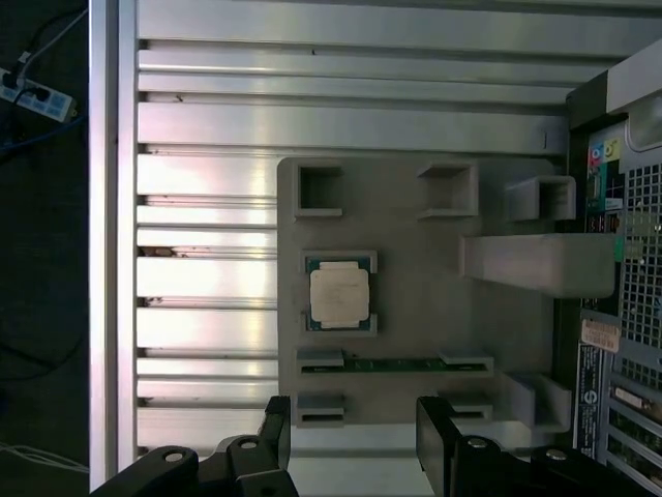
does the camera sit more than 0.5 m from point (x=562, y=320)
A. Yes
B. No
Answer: B. No
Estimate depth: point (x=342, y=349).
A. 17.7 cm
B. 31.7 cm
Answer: B. 31.7 cm
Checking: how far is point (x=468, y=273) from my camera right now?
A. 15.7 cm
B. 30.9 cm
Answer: B. 30.9 cm
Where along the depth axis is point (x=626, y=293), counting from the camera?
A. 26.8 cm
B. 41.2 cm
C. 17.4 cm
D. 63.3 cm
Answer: A. 26.8 cm
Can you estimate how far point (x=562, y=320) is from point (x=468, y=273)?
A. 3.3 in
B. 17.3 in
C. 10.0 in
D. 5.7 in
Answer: A. 3.3 in
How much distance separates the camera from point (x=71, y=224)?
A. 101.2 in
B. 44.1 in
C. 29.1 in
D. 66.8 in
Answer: B. 44.1 in
